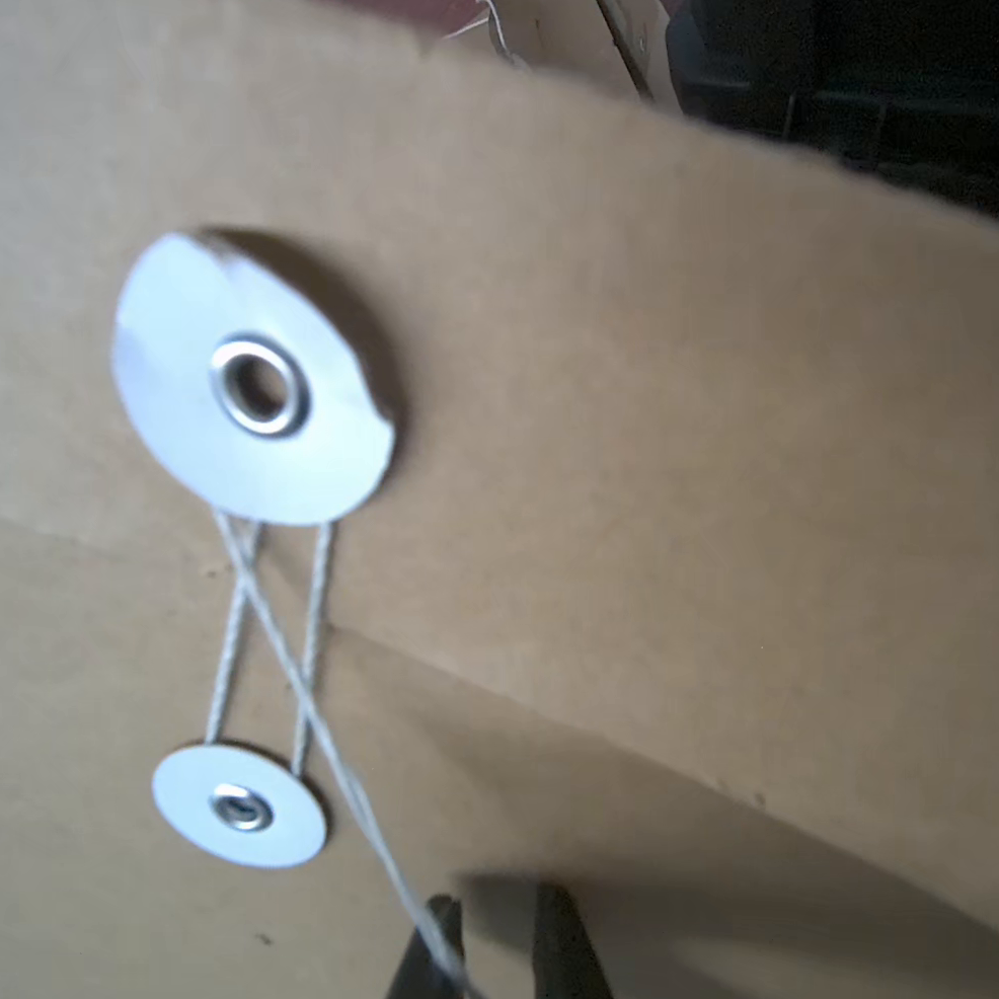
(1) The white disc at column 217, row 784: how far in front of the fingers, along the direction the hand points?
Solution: 8 millimeters
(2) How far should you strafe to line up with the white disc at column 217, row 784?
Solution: 40 millimeters to the left
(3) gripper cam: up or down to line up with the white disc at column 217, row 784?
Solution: up
